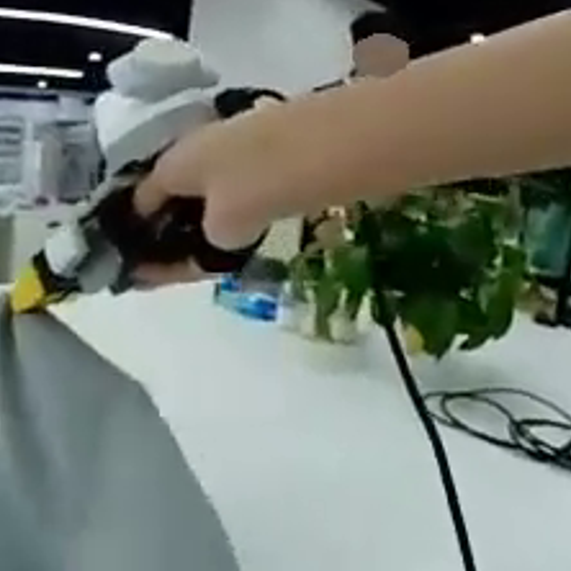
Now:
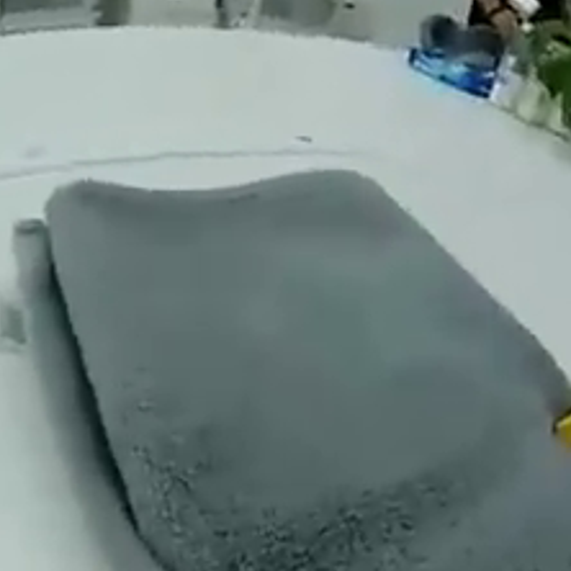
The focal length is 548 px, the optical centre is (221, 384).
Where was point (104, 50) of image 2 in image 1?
out of view
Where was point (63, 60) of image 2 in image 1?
out of view
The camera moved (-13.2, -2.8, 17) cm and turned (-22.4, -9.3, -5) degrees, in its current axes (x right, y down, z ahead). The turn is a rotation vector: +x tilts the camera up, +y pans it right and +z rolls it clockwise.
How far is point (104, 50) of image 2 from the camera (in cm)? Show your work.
In image 1: out of view, so can't triangulate
Depth ≈ 59.7 cm
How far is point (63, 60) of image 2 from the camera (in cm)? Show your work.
In image 1: out of view, so can't triangulate
Depth ≈ 54.5 cm
